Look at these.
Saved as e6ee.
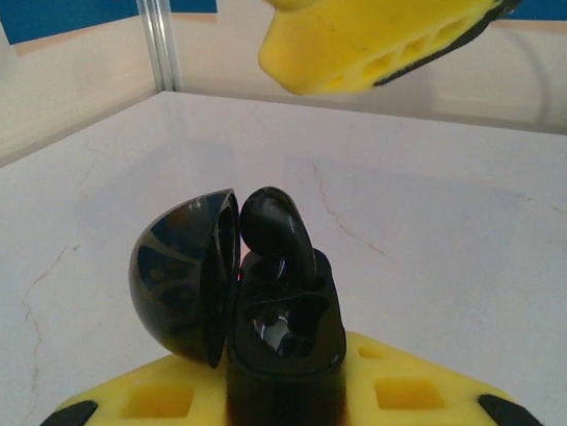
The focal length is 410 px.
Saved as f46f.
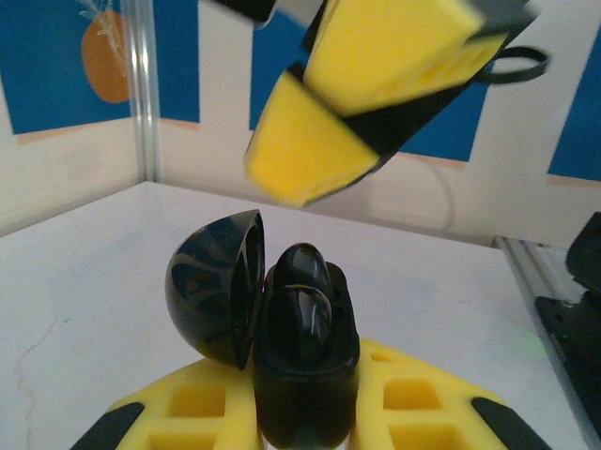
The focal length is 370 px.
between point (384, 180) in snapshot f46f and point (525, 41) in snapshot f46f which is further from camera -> Point (384, 180) in snapshot f46f is farther.
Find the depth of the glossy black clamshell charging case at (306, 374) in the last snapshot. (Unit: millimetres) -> About 60mm.
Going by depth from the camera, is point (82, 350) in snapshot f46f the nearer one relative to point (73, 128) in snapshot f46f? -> yep
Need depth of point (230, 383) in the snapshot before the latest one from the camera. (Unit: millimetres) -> 66mm, roughly.
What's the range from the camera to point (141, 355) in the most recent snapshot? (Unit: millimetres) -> Close to 337mm.
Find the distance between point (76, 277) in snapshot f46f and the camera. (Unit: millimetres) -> Roughly 443mm from the viewpoint.
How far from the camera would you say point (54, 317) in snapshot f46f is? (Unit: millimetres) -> Somewhere near 374mm.
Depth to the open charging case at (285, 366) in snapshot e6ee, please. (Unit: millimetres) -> About 63mm from the camera.
